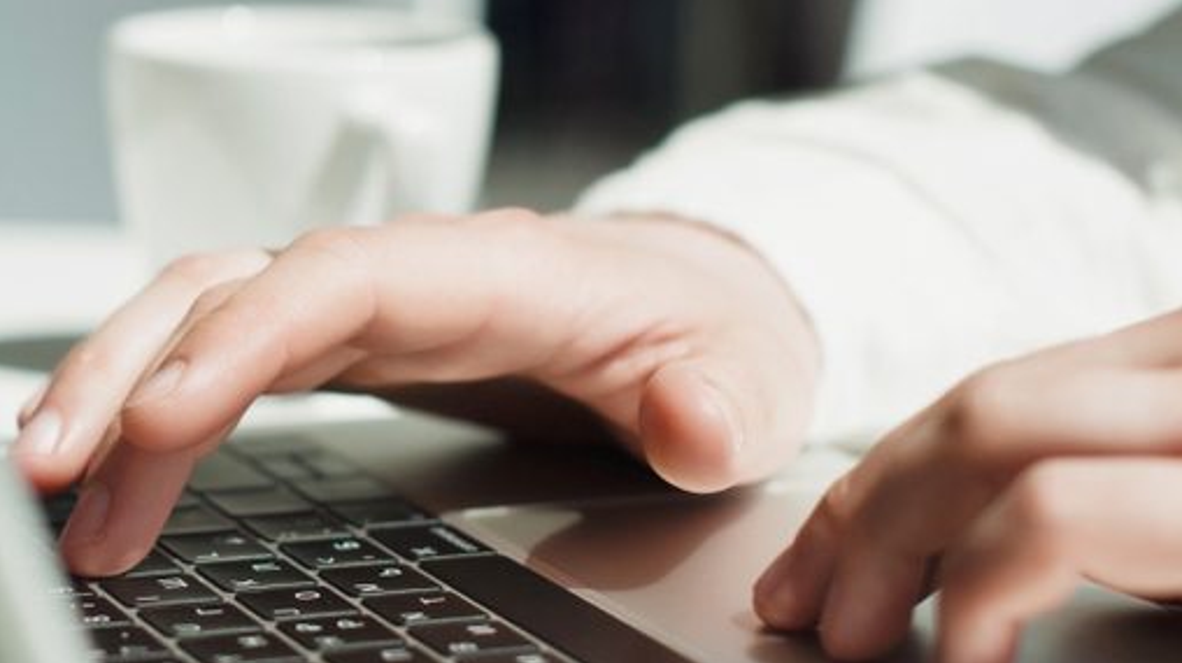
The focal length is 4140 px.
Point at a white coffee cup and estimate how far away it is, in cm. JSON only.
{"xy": [294, 122], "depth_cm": 102.6}
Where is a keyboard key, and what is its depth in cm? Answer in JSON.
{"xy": [582, 631], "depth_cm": 78.7}
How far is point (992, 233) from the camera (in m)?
1.013
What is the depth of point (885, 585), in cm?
77.8
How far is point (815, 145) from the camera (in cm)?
101.9
